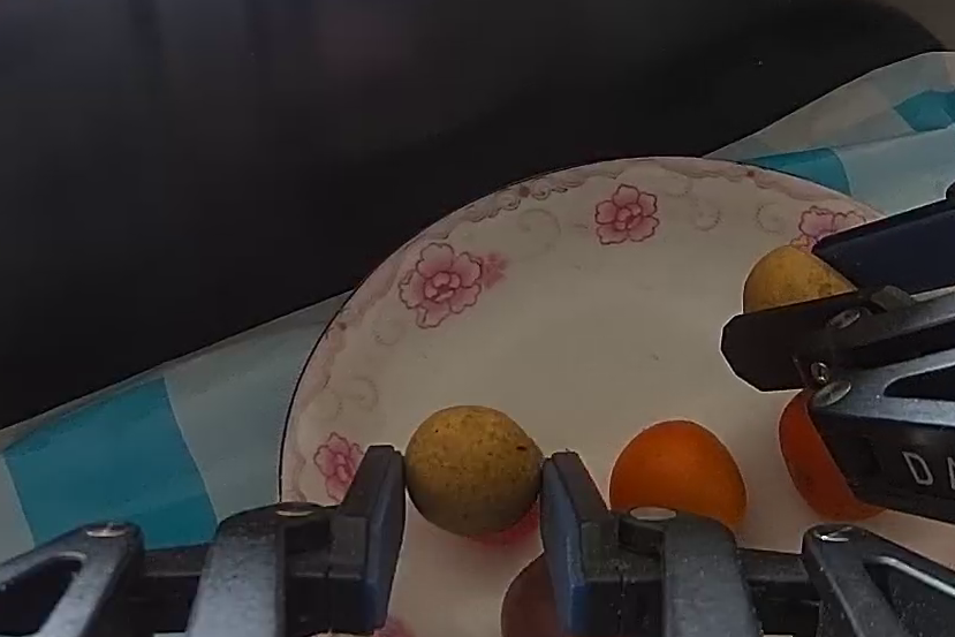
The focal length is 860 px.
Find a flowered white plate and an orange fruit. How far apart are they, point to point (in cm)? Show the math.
Flowered white plate: pixel (576, 298), depth ~ 24.7 cm
Orange fruit: pixel (672, 465), depth ~ 18.1 cm
Difference in the image plane ~ 3.7 cm
Depth difference = 24.7 - 18.1 = 6.6 cm
Straight-line distance = sqrt(difference in the image plane**2 + depth difference**2) = sqrt(3.7**2 + 6.6**2) = 7.6 cm
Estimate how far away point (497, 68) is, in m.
0.235
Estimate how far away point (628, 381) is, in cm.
22.9
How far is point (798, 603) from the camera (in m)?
0.092
